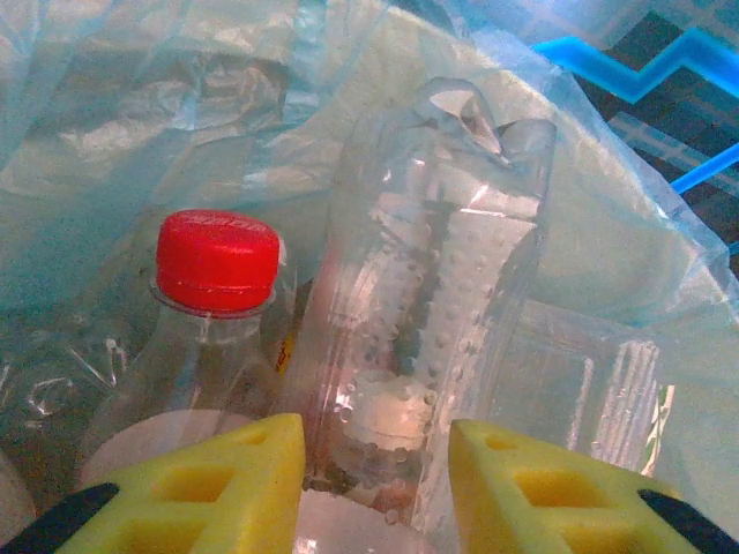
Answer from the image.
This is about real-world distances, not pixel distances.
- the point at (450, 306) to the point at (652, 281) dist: 0.078 metres
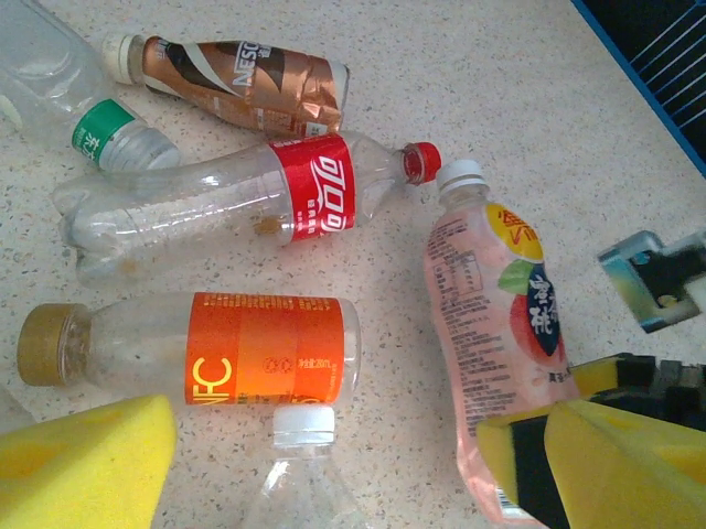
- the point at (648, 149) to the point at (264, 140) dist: 0.445 metres
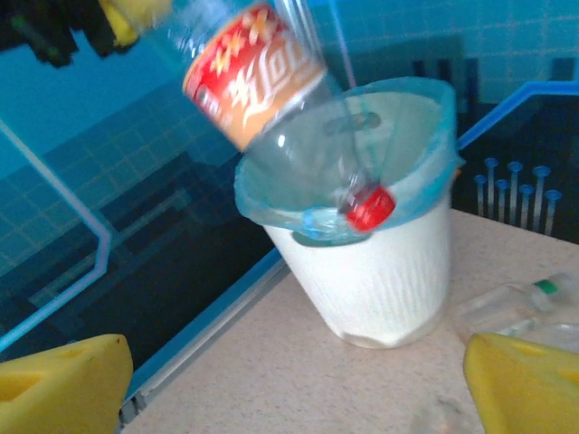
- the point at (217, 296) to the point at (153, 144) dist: 0.347 metres
